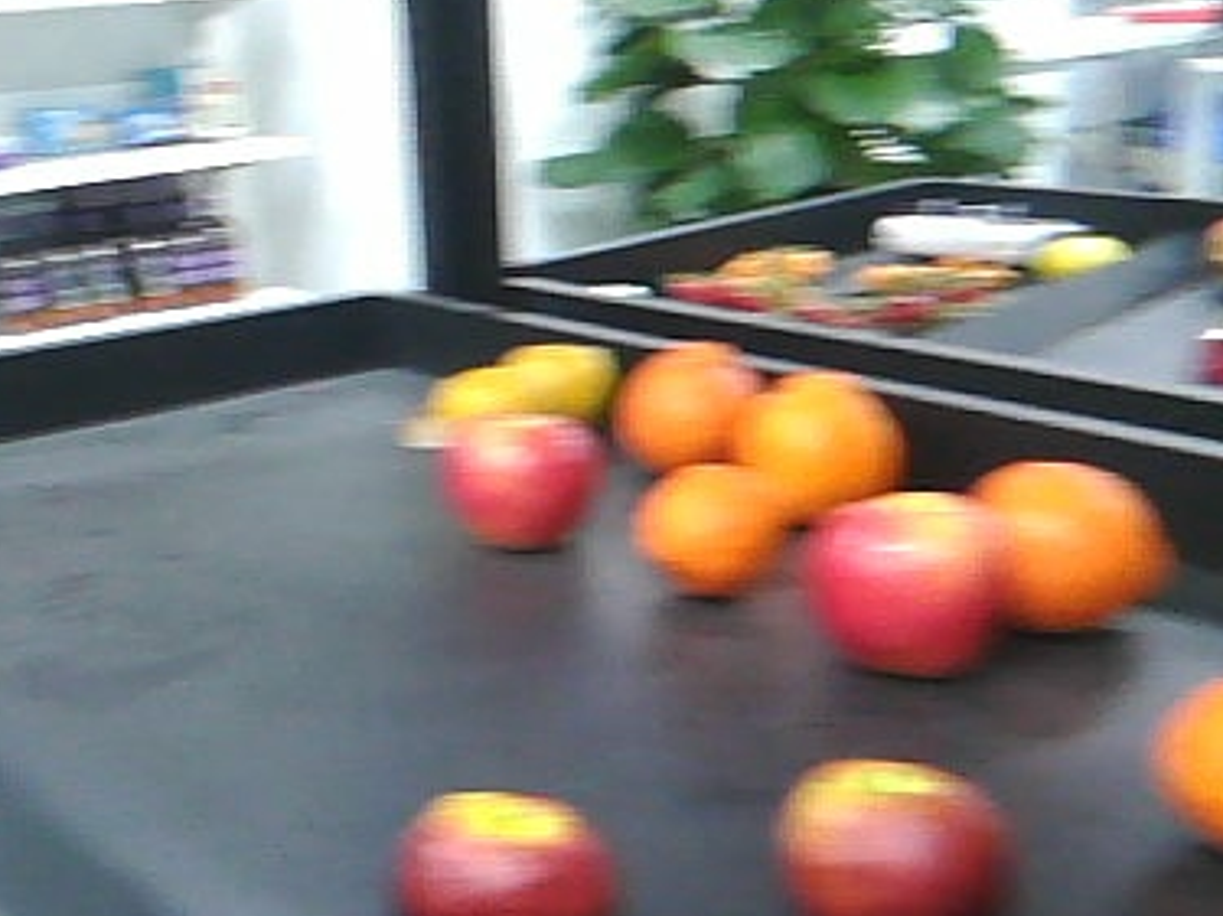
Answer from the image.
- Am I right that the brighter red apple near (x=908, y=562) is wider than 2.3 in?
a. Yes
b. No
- a
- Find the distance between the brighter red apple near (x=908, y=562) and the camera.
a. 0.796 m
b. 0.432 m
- a
